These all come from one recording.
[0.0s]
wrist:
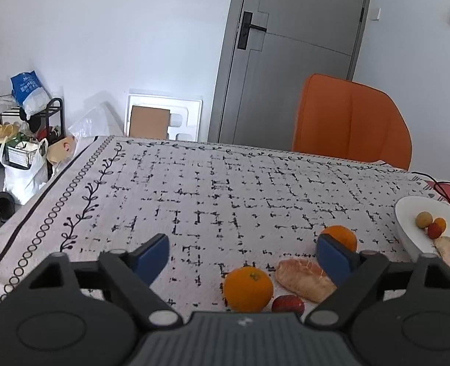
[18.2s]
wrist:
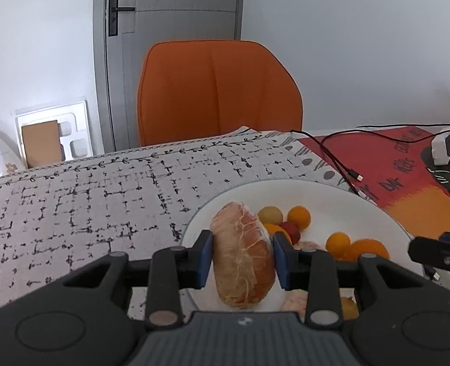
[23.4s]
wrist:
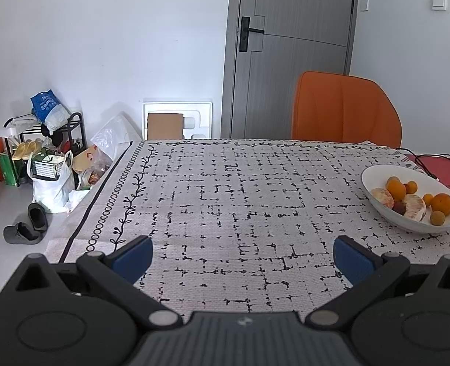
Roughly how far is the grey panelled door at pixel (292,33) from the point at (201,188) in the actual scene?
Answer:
Around 1.60 m.
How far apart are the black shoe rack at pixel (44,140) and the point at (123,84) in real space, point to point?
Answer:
Around 0.71 m, point to point.
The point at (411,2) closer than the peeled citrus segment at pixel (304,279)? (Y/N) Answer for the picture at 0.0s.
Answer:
N
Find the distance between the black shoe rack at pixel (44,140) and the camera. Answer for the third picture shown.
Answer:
1.64 m from the camera.
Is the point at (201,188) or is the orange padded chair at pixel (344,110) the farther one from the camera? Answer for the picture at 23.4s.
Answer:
My answer is the orange padded chair at pixel (344,110).
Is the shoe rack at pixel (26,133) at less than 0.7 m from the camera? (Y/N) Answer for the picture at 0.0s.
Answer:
N
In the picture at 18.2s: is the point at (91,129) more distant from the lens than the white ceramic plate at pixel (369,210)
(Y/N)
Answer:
Y
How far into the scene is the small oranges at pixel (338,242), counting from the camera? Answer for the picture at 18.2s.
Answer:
That's 0.23 m.
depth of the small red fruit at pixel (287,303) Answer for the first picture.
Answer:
That's 0.20 m.
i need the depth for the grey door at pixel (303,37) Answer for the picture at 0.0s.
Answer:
Roughly 1.50 m from the viewpoint.
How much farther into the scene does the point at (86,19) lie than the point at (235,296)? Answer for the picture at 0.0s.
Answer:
About 1.13 m further away.
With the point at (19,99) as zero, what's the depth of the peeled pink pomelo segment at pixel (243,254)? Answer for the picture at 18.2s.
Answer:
Roughly -1.09 m.
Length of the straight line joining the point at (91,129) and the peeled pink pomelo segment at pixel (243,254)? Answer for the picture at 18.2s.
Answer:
They're about 1.64 m apart.
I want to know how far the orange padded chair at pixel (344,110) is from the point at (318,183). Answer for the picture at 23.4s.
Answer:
It comes to 0.59 m.
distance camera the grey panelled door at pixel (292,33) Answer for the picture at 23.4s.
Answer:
1.59 m.
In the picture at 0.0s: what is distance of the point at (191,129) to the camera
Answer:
Roughly 1.71 m from the viewpoint.
